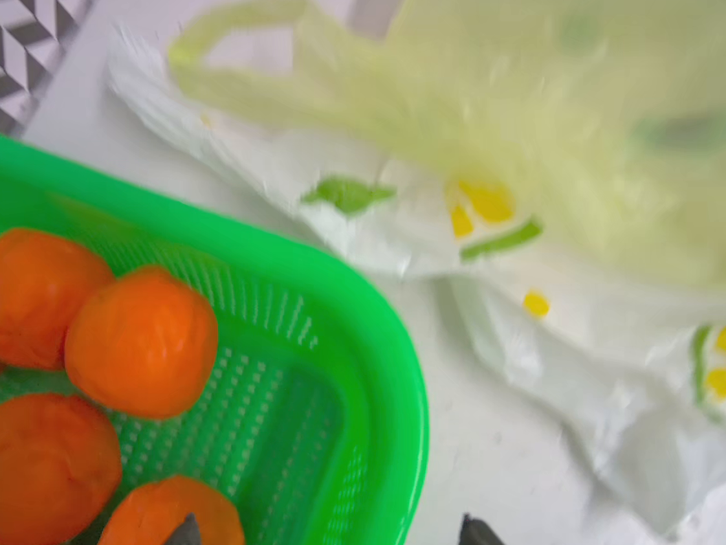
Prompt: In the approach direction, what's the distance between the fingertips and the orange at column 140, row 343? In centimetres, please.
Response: The orange at column 140, row 343 is 10.0 centimetres ahead.

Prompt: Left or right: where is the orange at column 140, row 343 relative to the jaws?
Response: Left, no doubt.

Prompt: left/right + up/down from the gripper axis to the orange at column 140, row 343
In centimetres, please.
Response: Move the gripper 7.3 centimetres left and 2.4 centimetres down.

